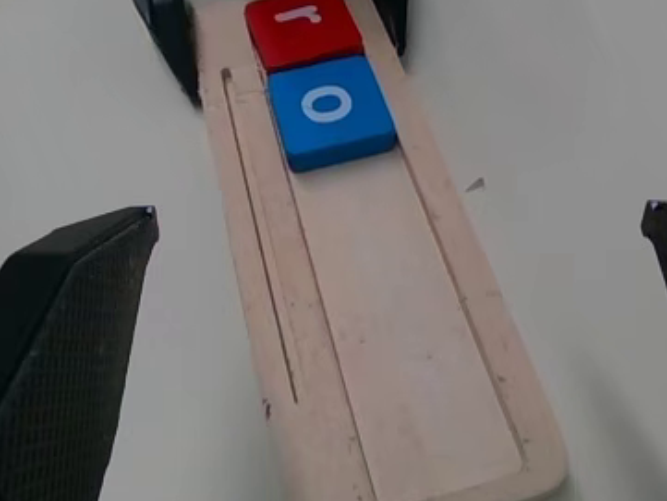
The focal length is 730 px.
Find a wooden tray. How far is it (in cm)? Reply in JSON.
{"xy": [407, 409], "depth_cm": 17.0}
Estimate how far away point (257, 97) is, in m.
0.22
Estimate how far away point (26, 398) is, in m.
0.06
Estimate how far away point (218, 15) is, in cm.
24.1
